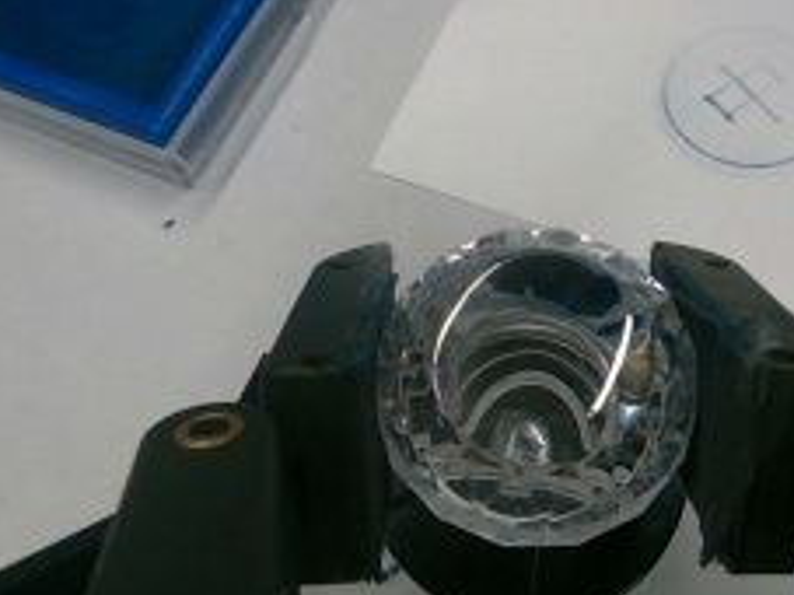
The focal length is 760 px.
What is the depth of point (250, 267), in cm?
17.3
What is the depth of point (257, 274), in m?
0.172
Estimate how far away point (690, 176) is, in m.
0.172
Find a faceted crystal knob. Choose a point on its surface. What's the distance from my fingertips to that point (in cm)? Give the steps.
Where the fingertips would meet: at (517, 325), depth: about 10.8 cm
Faceted crystal knob: at (536, 351), depth: about 9.7 cm
Ahead = object depth - fingertip depth = 9.7 - 10.8 = -1.1 cm
Right of the fingertips: about 0.2 cm
Down from the fingertips: about 0.4 cm
Total distance = sqrt(ahead^2 + right^2 + down^2) = sqrt((-1.1)^2 + 0.2^2 + 0.4^2) = 1.2 cm
